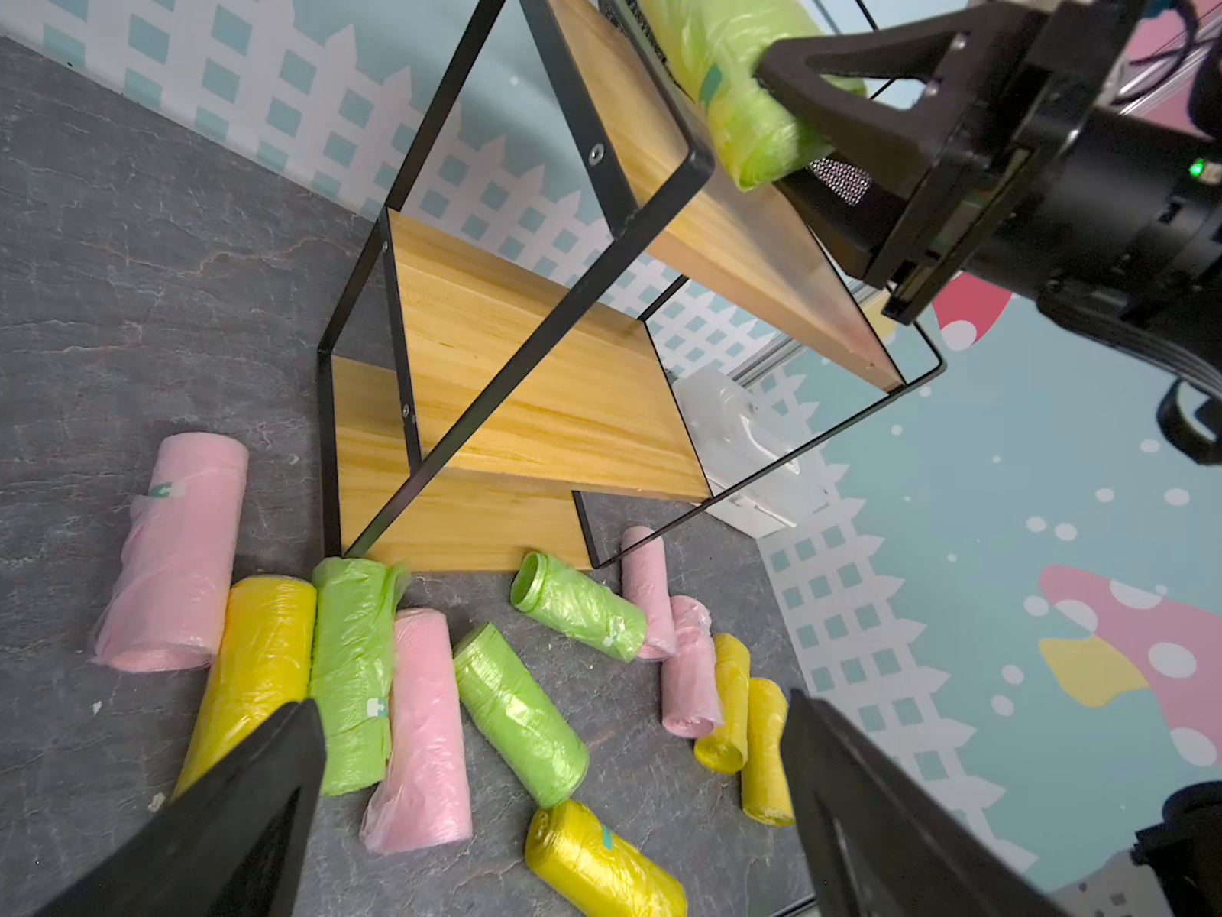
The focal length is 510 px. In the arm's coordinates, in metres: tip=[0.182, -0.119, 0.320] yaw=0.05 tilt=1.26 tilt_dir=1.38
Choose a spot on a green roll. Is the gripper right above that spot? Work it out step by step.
Green roll: pixel (505, 701)
Going straight down, the gripper lands at: (214, 856)
Gap right in the picture ≈ 0.159 m
Gap up in the picture ≈ 0.091 m
Picture right, in the arm's axes = (cos(yaw), sin(yaw)) = (cos(0.05), sin(0.05)) = (0.999, 0.050)
Picture up, in the arm's axes = (-sin(yaw), cos(yaw)) = (-0.050, 0.999)
Move = gap right × picture right + gap up × picture up = 0.159 × (0.999, 0.050) + 0.091 × (-0.050, 0.999) = (0.154, 0.099) m
Goal = tip + move = (0.182, -0.119) + (0.154, 0.099) = (0.336, -0.020) m
Distance to move = √(0.154² + 0.099²) = 0.183 m
Lined up (within 0.02 m)? 0.183 ≥ 0.02, so no
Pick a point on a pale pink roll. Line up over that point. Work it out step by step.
Pale pink roll: pixel (419, 810)
Going straight down, the gripper lands at: (214, 856)
Gap right in the picture ≈ 0.099 m
Gap up in the picture ≈ 0.023 m
Picture right, in the arm's axes = (cos(yaw), sin(yaw)) = (cos(0.05), sin(0.05)) = (0.999, 0.050)
Picture up, in the arm's axes = (-sin(yaw), cos(yaw)) = (-0.050, 0.999)
Move = gap right × picture right + gap up × picture up = 0.099 × (0.999, 0.050) + 0.023 × (-0.050, 0.999) = (0.098, 0.028) m
Goal = tip + move = (0.182, -0.119) + (0.098, 0.028) = (0.280, -0.091) m
Distance to move = √(0.098² + 0.028²) = 0.102 m
Lined up already (within 0.02 m)? 0.102 ≥ 0.02, so no
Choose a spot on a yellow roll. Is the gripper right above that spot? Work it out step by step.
Yellow roll: pixel (593, 867)
Going straight down, the gripper lands at: (214, 856)
Gap right in the picture ≈ 0.238 m
Gap up in the picture ≈ 0.000 m
Picture right, in the arm's axes = (cos(yaw), sin(yaw)) = (cos(0.05), sin(0.05)) = (0.999, 0.050)
Picture up, in the arm's axes = (-sin(yaw), cos(yaw)) = (-0.050, 0.999)
Move = gap right × picture right + gap up × picture up = 0.238 × (0.999, 0.050) + 0.000 × (-0.050, 0.999) = (0.238, 0.012) m
Goal = tip + move = (0.182, -0.119) + (0.238, 0.012) = (0.420, -0.107) m
Distance to move = √(0.238² + 0.012²) = 0.238 m
Lined up (within 0.02 m)? 0.238 ≥ 0.02, so no
